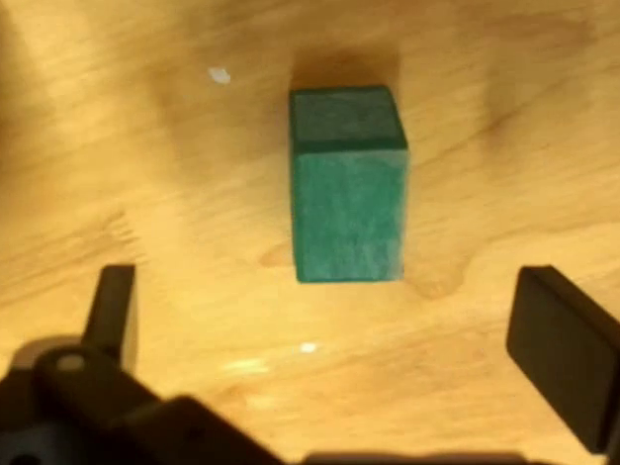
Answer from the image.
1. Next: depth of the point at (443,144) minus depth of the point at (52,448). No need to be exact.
4 inches.
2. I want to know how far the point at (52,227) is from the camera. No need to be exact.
9 inches.
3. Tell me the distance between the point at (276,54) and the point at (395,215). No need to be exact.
2 inches.
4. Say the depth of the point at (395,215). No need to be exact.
7 inches.
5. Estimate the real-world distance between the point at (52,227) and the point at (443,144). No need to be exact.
5 inches.
